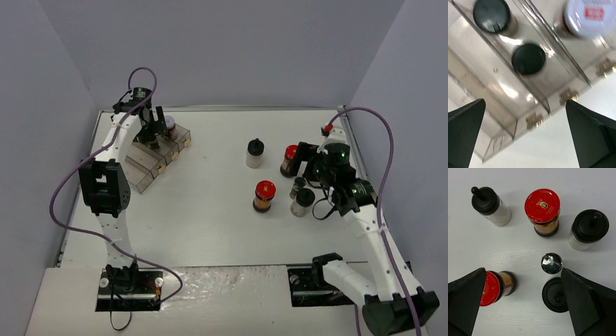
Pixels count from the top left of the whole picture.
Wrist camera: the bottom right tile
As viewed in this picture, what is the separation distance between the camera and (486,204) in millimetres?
301

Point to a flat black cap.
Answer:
(555, 294)

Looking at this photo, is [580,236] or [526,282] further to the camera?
[526,282]

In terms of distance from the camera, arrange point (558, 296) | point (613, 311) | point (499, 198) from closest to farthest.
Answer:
point (613, 311) → point (558, 296) → point (499, 198)

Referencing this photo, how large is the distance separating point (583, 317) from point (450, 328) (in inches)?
3.33

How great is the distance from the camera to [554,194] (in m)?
0.251

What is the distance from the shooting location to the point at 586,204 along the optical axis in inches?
14.71

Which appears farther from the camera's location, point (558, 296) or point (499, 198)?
point (499, 198)

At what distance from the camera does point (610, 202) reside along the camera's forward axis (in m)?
0.365

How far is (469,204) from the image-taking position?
43.5 cm

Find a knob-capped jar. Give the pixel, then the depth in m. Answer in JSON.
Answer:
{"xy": [487, 203], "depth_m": 0.301}

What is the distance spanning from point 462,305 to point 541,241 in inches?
11.97

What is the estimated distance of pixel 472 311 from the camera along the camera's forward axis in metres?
0.111

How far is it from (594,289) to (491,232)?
14.53 inches

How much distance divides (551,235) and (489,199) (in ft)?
0.576

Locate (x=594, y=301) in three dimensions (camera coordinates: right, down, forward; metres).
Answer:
(0.035, 0.028, 0.080)

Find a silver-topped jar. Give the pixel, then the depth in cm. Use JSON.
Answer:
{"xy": [552, 263], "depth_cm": 26.3}

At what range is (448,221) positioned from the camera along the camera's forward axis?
44.1 centimetres

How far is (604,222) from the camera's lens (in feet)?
0.835

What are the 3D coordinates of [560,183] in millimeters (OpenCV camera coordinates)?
(80, -195, 394)
